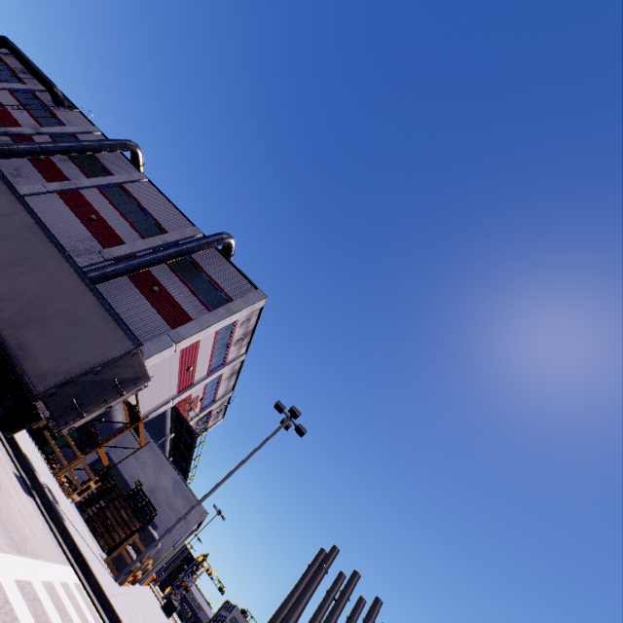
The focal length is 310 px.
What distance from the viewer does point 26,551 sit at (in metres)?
5.79

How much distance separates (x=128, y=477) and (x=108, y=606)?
14.1 metres

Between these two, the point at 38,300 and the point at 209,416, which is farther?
the point at 209,416

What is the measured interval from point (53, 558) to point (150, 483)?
1546cm

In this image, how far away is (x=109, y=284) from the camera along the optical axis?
19.9 m

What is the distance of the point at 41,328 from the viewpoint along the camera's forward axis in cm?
912

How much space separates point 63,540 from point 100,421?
10103mm

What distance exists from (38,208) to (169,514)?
22606mm

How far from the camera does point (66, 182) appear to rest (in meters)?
24.0

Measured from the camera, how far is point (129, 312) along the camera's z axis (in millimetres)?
19141

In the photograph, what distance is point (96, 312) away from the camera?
9984 millimetres

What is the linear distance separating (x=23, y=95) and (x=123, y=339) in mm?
36422

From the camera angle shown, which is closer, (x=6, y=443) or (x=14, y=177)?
(x=6, y=443)

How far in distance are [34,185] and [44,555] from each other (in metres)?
26.0

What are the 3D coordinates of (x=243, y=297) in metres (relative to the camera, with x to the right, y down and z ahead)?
(-4.95, -1.03, 22.78)

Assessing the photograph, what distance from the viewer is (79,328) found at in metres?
9.48

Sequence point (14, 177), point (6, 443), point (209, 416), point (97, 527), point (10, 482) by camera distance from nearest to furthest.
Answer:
point (10, 482), point (6, 443), point (97, 527), point (14, 177), point (209, 416)

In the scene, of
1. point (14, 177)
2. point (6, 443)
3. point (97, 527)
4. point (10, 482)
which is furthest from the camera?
point (14, 177)

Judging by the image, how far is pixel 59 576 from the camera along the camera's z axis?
6.79 metres

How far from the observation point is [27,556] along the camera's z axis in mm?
5680

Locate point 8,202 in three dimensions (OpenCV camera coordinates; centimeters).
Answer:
(-1148, -411, 1179)

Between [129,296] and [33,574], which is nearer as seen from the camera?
[33,574]

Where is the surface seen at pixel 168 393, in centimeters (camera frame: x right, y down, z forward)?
(-1072, 618, 2342)
